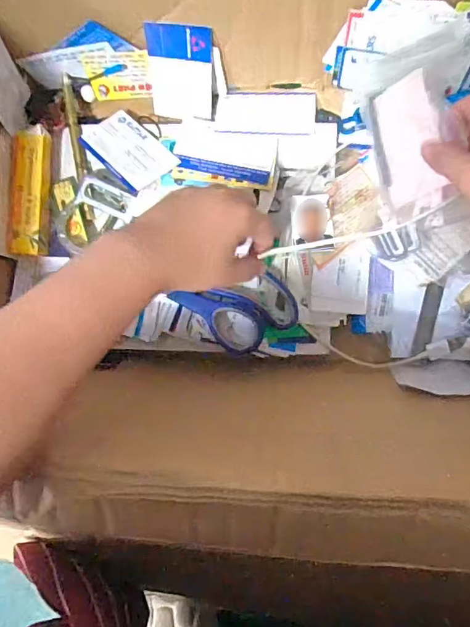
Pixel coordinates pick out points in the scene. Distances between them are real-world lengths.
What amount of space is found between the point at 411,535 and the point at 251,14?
1.229ft

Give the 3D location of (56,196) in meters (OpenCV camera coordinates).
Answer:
(-0.164, -0.107, 0.449)

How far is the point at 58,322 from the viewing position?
229 millimetres

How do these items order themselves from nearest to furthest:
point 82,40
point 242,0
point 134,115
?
point 242,0
point 82,40
point 134,115

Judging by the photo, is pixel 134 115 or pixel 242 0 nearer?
pixel 242 0

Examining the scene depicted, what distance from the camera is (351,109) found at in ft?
1.452

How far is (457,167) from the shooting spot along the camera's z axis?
29.8 cm

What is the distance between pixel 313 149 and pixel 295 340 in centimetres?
16.9

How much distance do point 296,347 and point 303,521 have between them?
0.212 m

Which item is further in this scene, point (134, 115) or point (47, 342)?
point (134, 115)

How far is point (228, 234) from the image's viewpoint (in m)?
0.314

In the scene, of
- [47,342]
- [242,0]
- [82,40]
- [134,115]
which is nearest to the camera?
[47,342]

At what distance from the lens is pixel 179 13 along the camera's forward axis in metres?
0.386

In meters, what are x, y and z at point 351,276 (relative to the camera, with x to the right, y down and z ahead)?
(0.103, -0.033, 0.433)

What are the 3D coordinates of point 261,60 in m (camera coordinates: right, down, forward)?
(0.023, -0.221, 0.428)

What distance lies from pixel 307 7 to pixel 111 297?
28.0 cm

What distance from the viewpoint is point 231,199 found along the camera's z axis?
1.083ft

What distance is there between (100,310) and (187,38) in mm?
277

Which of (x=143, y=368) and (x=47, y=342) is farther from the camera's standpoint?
(x=143, y=368)

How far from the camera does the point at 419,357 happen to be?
43.0cm

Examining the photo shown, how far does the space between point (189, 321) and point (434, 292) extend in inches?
8.46

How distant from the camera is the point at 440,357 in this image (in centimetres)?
42.2

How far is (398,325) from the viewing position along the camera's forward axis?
0.435 meters
